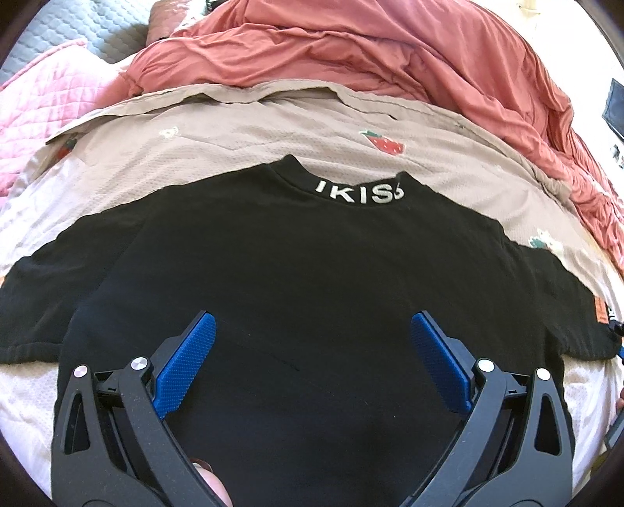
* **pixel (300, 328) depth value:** 0.14 metres
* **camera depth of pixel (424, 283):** 0.17 metres
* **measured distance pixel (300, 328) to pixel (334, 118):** 0.31 metres
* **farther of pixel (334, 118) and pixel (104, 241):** pixel (334, 118)
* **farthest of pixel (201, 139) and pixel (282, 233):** pixel (201, 139)
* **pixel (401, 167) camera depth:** 0.27 metres
